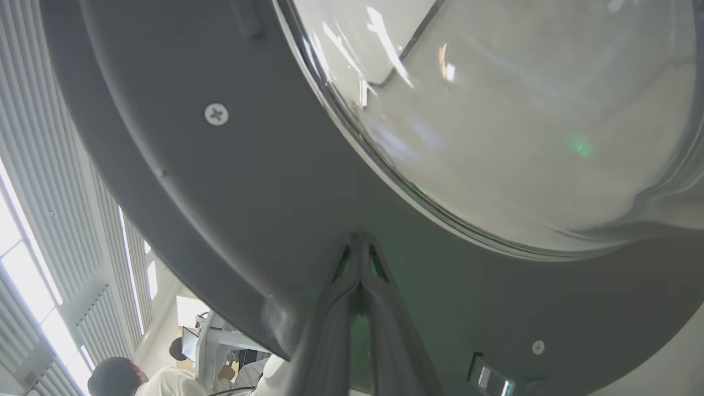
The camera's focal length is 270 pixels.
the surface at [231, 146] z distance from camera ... 10.5 cm
